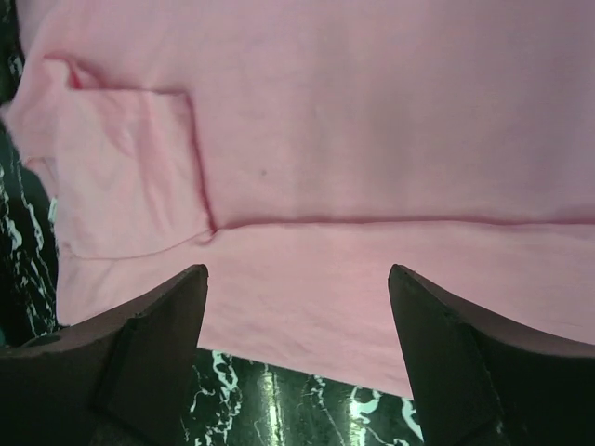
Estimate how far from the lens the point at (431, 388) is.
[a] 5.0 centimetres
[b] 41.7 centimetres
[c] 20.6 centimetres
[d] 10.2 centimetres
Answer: d
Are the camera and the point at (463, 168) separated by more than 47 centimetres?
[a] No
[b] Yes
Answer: a
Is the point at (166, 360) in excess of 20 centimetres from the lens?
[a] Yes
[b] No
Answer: b
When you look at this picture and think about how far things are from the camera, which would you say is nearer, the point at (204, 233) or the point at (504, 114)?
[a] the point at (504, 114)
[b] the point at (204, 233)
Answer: a
